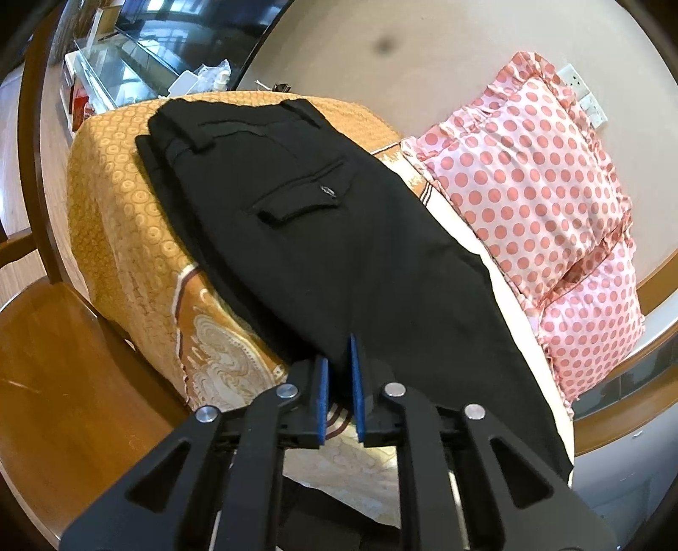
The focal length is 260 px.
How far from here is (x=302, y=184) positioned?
6.22 inches

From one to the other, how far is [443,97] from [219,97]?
1.735ft

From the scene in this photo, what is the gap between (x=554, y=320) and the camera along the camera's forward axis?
19.59 inches

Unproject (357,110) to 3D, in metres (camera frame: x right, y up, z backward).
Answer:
(0.037, 0.335, -0.449)

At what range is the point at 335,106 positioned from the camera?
388 mm

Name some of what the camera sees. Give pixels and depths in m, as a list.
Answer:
- orange patterned cover (123, 220): 0.113 m
- back pocket (301, 198): 0.146 m

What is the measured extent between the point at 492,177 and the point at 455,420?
0.510 metres

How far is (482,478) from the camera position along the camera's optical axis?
0.040 metres

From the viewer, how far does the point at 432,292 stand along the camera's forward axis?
0.726 ft

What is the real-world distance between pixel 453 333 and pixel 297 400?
18.6 cm

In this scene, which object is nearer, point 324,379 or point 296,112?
point 324,379

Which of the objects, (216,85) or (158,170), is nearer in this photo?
(158,170)

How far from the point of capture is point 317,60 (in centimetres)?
54.1

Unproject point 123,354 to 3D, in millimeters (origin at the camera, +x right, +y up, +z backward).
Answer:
(-352, -127, -303)

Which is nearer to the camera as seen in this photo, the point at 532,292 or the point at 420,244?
the point at 420,244

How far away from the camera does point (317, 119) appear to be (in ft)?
0.783

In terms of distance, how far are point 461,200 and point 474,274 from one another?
0.244 meters

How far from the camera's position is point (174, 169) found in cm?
10.4
